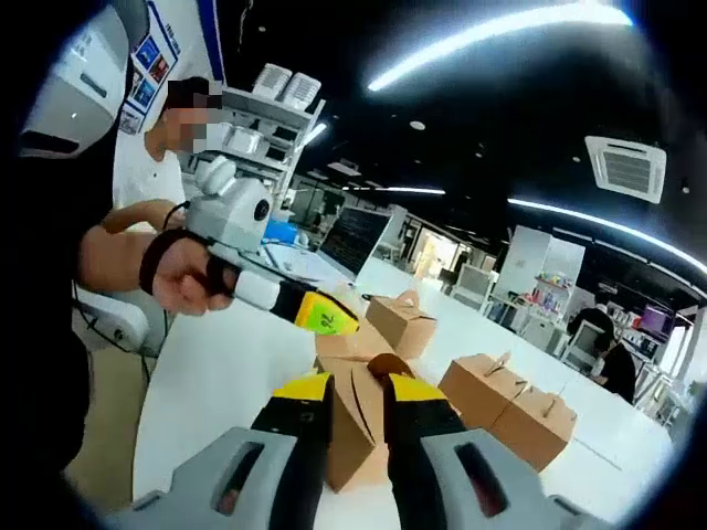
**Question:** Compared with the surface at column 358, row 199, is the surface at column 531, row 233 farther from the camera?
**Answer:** no

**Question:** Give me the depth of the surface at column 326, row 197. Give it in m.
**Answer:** 5.67 m

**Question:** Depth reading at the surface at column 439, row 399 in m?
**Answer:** 0.08 m

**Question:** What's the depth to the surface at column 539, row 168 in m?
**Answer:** 2.24 m

